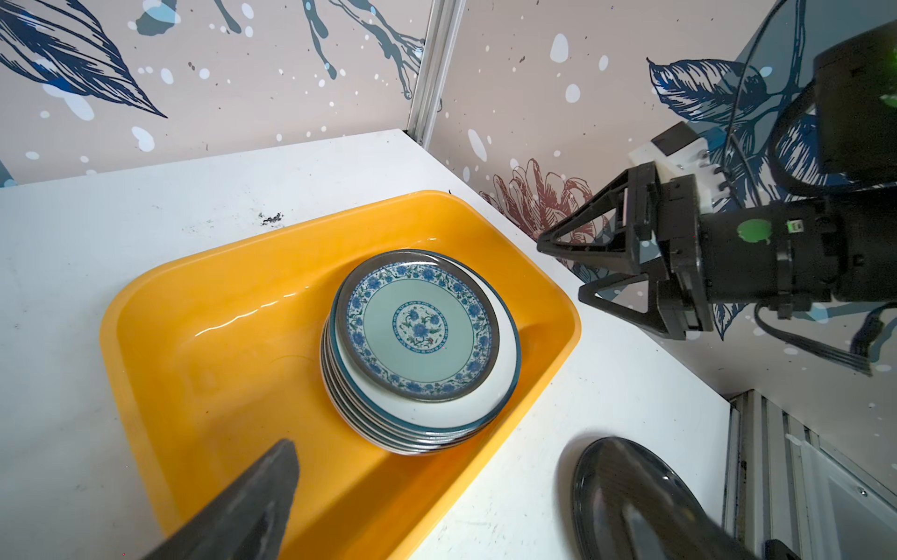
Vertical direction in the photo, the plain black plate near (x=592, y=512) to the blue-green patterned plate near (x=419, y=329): up.
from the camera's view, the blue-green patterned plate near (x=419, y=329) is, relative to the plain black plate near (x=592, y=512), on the left.
